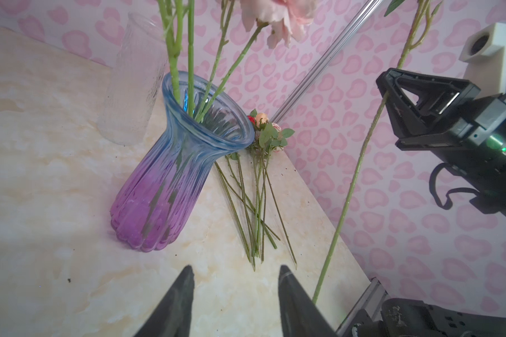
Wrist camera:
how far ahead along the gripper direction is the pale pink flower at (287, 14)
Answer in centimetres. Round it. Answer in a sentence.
Only counting the approach direction, the pale pink flower at (287, 14) is forward of the fingertip plane by 14 cm.

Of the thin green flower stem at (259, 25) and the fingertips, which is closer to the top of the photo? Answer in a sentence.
The thin green flower stem at (259, 25) is nearer the top of the photo than the fingertips.

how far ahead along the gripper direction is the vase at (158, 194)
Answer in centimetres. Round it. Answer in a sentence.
Only counting the approach direction, the vase at (158, 194) is forward of the fingertip plane by 12 cm.

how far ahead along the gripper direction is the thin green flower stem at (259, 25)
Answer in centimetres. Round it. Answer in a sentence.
Only counting the approach direction, the thin green flower stem at (259, 25) is forward of the fingertip plane by 15 cm.

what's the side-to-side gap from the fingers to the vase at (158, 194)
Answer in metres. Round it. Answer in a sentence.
The lateral offset of the vase at (158, 194) from the gripper fingertips is 0.08 m left.

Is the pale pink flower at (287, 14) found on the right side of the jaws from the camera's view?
Yes

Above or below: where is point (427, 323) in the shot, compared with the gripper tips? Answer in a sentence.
In the shot, point (427, 323) is below the gripper tips.

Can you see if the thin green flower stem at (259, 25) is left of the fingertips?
No

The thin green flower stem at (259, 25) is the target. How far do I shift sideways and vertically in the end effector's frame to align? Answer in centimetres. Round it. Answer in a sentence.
To center the thin green flower stem at (259, 25) on the tool axis, the gripper moves 3 cm right and 12 cm up.

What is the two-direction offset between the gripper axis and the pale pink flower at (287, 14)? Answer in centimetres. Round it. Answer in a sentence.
The alignment correction needed for the pale pink flower at (287, 14) in the tool frame is 5 cm right and 12 cm up.

